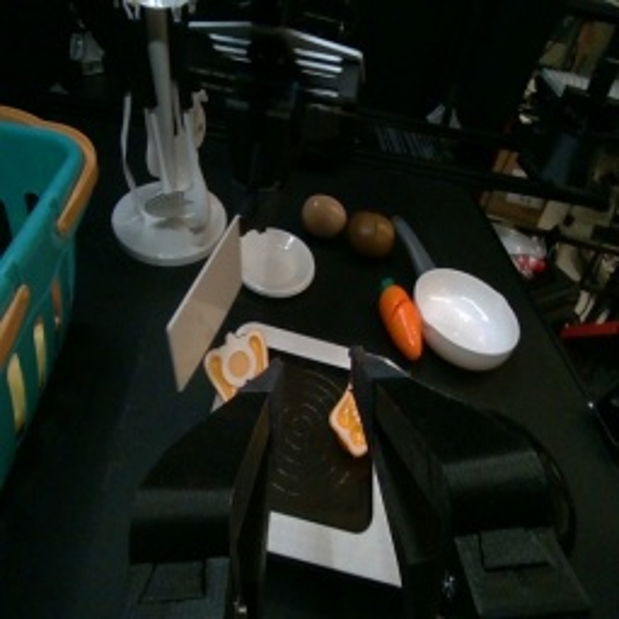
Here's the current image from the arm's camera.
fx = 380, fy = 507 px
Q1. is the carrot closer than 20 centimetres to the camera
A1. no

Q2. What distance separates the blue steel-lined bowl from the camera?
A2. I can't tell, because I don't see any blue steel-lined bowl.

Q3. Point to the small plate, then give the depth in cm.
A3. (281, 264), 48.5 centimetres

